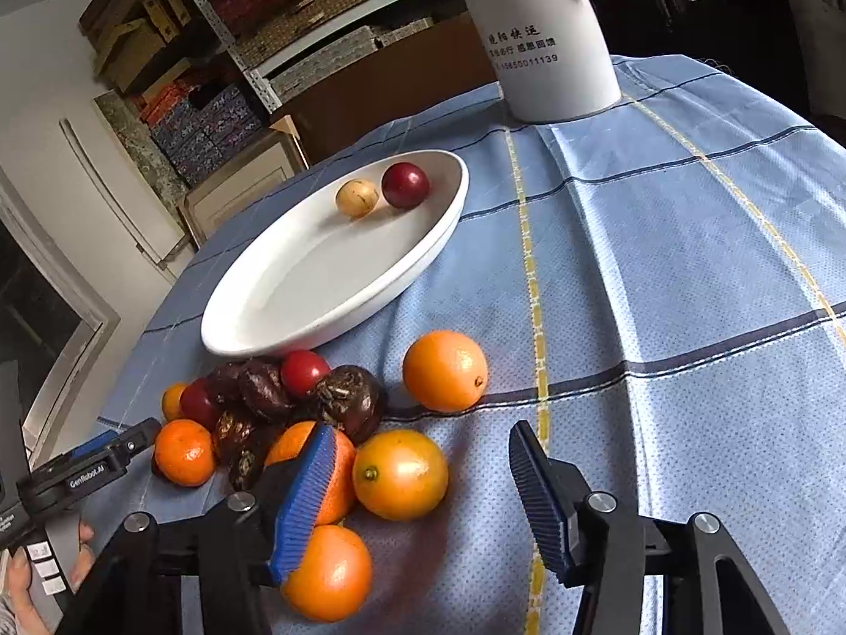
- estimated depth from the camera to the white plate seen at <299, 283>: 0.317 meters.
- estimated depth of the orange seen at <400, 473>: 0.131 meters.
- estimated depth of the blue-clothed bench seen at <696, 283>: 0.150 meters.
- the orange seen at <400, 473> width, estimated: 0.037 meters.
